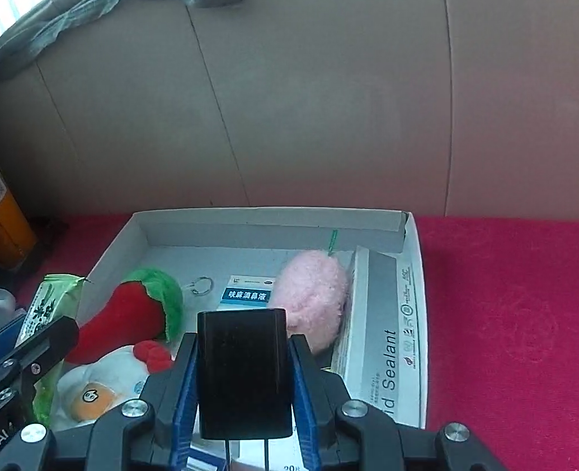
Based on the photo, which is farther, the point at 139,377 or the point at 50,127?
the point at 50,127

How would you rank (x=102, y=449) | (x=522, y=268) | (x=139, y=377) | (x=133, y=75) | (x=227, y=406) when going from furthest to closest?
1. (x=133, y=75)
2. (x=522, y=268)
3. (x=139, y=377)
4. (x=227, y=406)
5. (x=102, y=449)

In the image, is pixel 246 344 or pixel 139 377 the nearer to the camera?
pixel 246 344

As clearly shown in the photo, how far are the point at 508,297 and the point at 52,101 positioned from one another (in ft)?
1.588

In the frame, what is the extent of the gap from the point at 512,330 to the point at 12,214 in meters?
0.514

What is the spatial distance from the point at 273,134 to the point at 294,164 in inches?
1.33

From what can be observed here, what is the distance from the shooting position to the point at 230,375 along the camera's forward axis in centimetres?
10.0

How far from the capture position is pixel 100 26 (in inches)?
9.46

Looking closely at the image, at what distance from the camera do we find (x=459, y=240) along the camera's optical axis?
280mm

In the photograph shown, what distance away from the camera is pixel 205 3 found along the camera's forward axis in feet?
0.673

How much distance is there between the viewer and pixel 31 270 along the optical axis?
32.6cm

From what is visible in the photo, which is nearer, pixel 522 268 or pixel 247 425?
pixel 247 425

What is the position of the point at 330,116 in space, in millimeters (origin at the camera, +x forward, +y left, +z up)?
(273, -36, 98)

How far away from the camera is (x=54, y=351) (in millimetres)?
127

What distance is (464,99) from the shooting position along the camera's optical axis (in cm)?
23.5

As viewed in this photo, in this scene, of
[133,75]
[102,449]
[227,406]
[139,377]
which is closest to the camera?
[102,449]

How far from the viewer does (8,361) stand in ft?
0.334

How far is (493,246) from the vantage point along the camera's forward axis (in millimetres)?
268

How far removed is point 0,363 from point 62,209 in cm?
39.0

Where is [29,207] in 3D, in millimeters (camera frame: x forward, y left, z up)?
(437, 410, 51)

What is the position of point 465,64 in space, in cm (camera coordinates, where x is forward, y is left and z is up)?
(21.6, -13.8, 13.0)

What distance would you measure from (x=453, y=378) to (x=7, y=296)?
39.6 centimetres

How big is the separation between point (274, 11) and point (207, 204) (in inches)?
8.36
